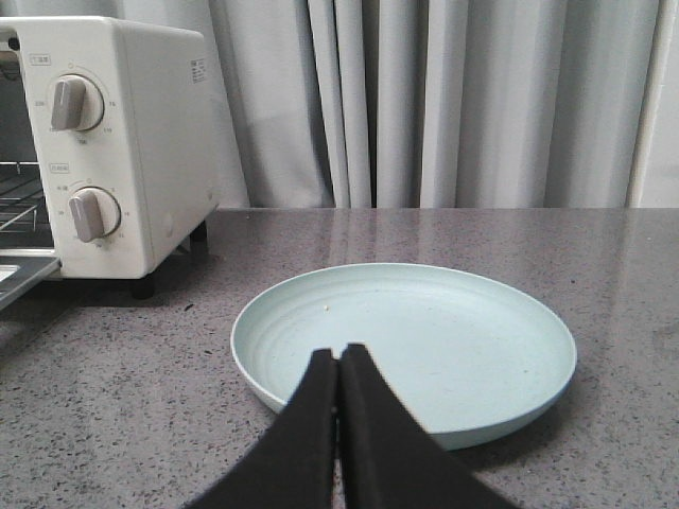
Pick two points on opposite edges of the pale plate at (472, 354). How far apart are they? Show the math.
Actual span ≈ 19.1 cm
Edges: (241, 313), (567, 384)
Apparent span = √((567 - 241)² + (384 - 313)²) = 334 px
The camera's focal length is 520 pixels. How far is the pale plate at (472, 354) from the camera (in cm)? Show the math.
Depth = focal length × actual span / apparent span = 520 × 19.1 / 334 = 29.7 cm
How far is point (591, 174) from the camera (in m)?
0.667
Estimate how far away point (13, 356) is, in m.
0.333
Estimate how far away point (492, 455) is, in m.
0.246
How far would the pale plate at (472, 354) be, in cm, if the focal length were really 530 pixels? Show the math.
Depth = focal length × actual span / apparent span = 530 × 19.1 / 334 = 30.3 cm
